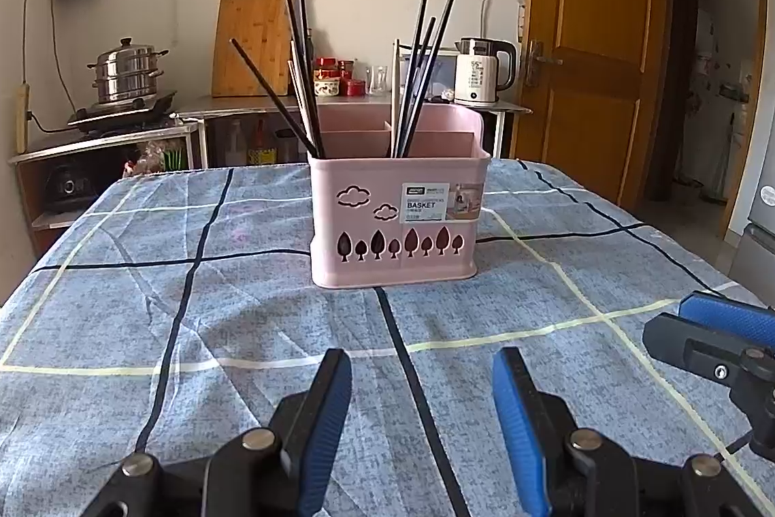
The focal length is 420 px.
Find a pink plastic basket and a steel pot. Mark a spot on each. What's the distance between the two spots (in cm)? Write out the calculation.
Pink plastic basket: pixel (392, 221), depth ≈ 33.9 cm
Steel pot: pixel (128, 70), depth ≈ 105.1 cm
Offset across the image ≈ 110.7 cm
Depth offset = 105.1 - 33.9 = 71.2 cm
Straight-line distance = √(offset across the image² + depth offset²) = √(110.7² + 71.2²) = 131.6 cm
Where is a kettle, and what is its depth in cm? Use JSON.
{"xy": [476, 64], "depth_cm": 130.5}
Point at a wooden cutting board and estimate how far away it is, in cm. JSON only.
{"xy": [253, 18], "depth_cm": 135.4}
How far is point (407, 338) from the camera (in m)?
0.29
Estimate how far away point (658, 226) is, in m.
2.53
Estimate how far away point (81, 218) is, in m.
0.44
